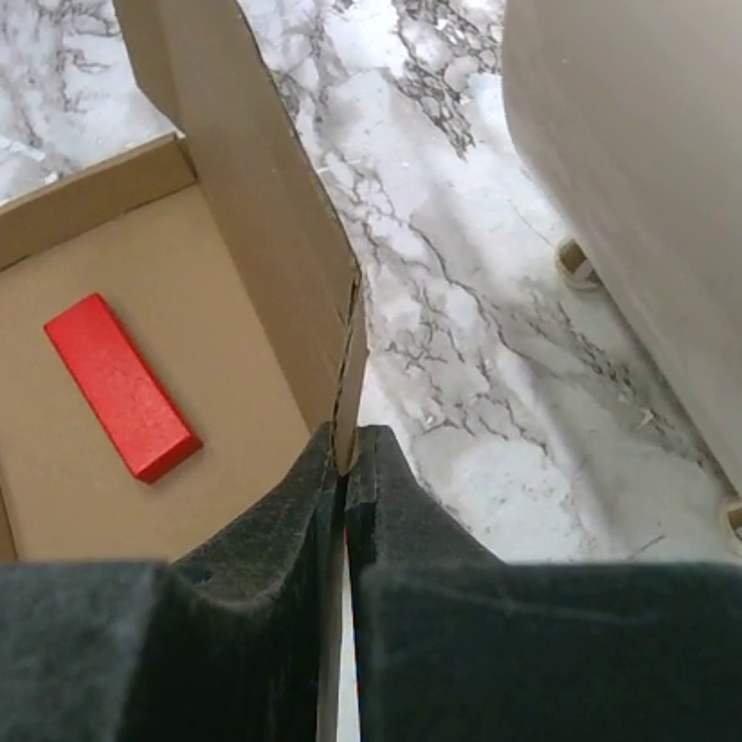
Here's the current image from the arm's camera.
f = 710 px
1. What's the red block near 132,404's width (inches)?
Around 1.1 in
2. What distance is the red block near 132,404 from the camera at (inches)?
Around 11.4 in
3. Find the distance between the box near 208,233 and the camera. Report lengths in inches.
Around 13.1 in
